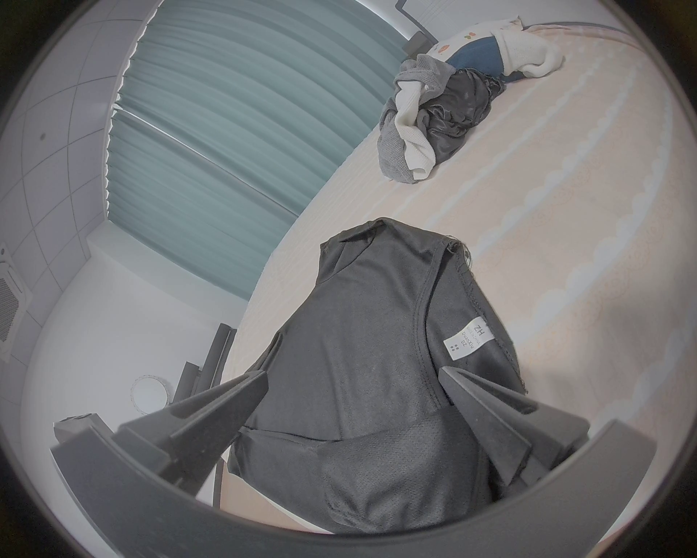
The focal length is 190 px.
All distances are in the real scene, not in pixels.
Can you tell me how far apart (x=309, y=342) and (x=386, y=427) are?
0.190 metres

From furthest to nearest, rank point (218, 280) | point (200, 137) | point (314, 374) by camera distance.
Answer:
point (218, 280)
point (200, 137)
point (314, 374)

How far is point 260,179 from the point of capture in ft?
4.735

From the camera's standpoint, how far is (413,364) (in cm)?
14.2

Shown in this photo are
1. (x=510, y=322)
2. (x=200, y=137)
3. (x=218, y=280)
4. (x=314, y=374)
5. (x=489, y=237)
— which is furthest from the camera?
(x=218, y=280)

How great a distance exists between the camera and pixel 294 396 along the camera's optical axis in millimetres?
251

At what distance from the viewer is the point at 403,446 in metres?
0.096

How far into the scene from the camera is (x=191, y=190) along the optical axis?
55.82 inches

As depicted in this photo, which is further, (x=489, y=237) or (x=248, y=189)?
(x=248, y=189)

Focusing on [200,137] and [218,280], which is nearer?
[200,137]

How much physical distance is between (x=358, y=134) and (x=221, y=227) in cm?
160.4

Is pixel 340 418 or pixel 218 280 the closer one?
pixel 340 418

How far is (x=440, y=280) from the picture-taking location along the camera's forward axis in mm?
161

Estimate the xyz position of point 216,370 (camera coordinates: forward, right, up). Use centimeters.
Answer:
(180.5, -155.2, -106.0)

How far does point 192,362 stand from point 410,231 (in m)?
2.707

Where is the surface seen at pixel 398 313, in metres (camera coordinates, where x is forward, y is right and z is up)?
(0.181, 0.050, -0.033)

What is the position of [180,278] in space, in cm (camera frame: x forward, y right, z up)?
(201.6, -226.5, 1.6)

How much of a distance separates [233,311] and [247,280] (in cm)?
52.1

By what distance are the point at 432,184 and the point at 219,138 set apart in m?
1.831

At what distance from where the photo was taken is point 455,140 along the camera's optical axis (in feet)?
0.704

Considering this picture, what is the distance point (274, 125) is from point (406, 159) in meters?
1.499

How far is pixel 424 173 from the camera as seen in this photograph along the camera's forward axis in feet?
0.815

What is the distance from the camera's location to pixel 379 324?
0.195 metres
